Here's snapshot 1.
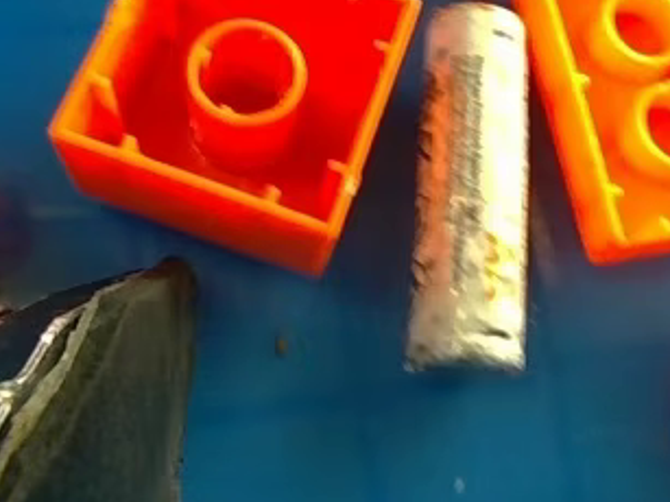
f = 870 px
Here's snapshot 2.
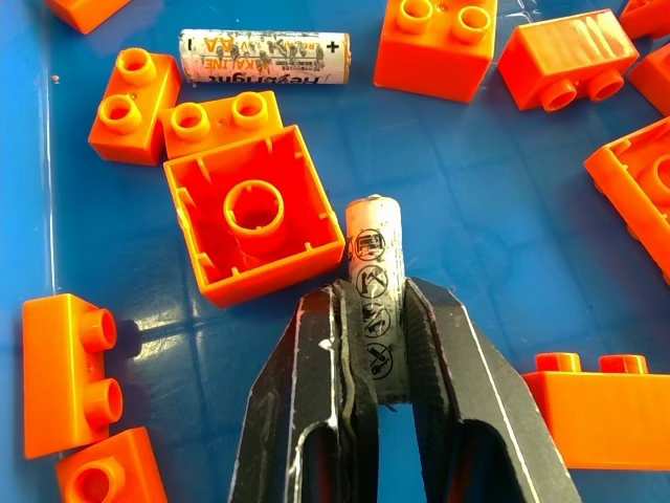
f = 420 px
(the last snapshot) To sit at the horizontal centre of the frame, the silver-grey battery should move right.
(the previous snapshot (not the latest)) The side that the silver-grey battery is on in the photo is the right.
